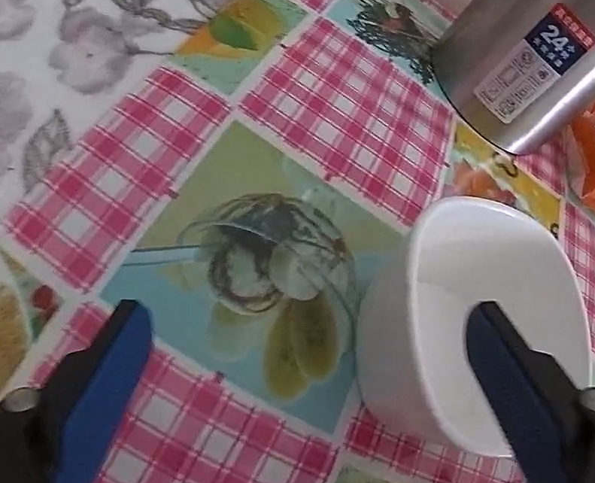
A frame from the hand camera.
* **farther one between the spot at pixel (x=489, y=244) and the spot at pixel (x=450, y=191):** the spot at pixel (x=450, y=191)
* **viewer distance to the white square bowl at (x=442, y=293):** 239 millimetres
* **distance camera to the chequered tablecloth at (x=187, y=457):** 162 millimetres
